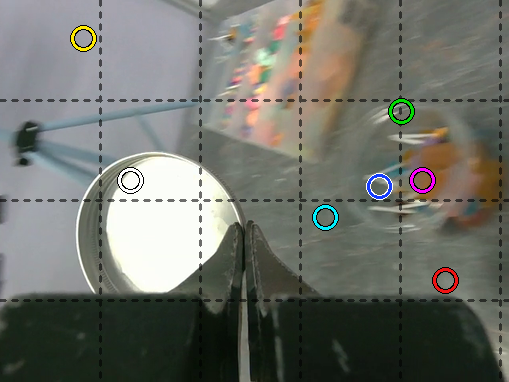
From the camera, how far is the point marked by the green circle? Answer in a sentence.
That's 28.7 cm.

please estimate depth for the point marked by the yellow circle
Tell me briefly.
76.1 cm from the camera.

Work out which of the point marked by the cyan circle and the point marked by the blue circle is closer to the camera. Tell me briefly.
Should be the point marked by the blue circle.

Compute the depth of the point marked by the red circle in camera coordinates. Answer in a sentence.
The depth is 22.9 cm.

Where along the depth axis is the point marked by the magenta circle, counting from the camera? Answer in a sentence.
Its depth is about 22.6 cm.

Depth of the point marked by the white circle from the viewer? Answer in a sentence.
It's about 15.8 cm away.

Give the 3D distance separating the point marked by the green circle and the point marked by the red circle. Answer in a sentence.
It's about 13.9 cm.

